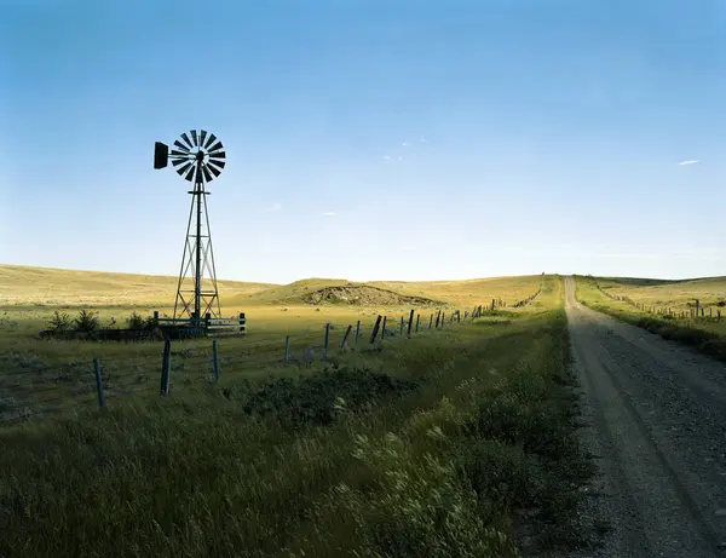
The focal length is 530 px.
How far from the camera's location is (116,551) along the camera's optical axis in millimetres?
5691

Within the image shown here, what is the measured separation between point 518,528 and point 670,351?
946 inches

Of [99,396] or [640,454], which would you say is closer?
[640,454]

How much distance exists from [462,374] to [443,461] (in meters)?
9.49

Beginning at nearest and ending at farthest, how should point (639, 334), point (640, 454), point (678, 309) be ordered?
point (640, 454)
point (639, 334)
point (678, 309)

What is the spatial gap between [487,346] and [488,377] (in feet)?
39.4

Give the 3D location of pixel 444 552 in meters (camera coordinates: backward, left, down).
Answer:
(-4.16, -0.64, 2.13)

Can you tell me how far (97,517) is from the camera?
6410mm

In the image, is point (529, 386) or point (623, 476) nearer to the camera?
point (623, 476)

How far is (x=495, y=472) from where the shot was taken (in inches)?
254

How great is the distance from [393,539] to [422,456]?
2.12 m

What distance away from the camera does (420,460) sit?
6668 mm

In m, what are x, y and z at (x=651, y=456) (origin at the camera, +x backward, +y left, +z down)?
(-8.30, -4.50, 2.77)

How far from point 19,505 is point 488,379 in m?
10.1

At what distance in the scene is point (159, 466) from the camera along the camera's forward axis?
337 inches

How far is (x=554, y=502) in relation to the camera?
6074 mm

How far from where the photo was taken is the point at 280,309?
75.9 meters

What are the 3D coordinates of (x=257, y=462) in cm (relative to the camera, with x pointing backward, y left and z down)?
(-821, 163, 284)

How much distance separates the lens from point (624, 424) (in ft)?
34.8

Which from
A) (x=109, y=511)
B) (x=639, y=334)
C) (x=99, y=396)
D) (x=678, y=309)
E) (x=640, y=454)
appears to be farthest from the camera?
(x=678, y=309)

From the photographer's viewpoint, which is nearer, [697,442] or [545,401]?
[697,442]

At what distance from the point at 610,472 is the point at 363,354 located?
16.2 m

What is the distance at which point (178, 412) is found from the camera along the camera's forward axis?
39.8ft
